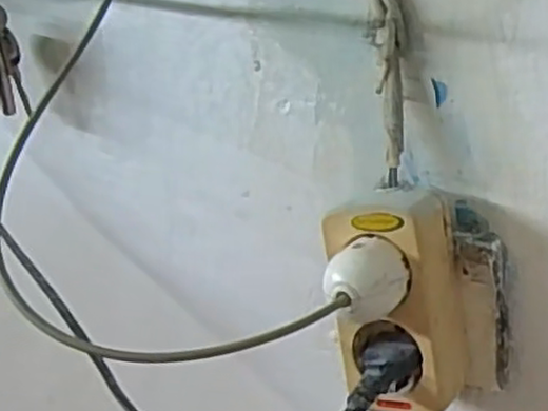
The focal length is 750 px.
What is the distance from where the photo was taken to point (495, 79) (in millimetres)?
363

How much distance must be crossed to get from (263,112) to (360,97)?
0.070 meters

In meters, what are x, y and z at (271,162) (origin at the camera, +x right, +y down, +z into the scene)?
(-0.001, -0.027, 0.459)

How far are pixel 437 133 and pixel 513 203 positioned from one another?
0.179 feet

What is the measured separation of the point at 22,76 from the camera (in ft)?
1.824

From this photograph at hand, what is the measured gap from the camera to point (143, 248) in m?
0.562

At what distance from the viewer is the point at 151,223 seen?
1.786ft

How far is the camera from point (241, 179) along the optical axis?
47.6cm

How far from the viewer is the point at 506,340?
0.400 meters

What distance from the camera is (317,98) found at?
430 millimetres

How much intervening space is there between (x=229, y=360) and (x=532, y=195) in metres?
0.244

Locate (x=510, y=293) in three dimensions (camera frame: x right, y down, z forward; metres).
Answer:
(0.126, 0.047, 0.390)

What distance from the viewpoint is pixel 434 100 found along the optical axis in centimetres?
38.6

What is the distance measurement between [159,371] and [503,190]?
25.7 centimetres

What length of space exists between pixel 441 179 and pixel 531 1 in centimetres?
10.6

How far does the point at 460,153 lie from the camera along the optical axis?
38.7 cm

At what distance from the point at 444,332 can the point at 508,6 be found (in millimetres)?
164

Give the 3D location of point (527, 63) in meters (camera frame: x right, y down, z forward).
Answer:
(0.125, -0.069, 0.351)
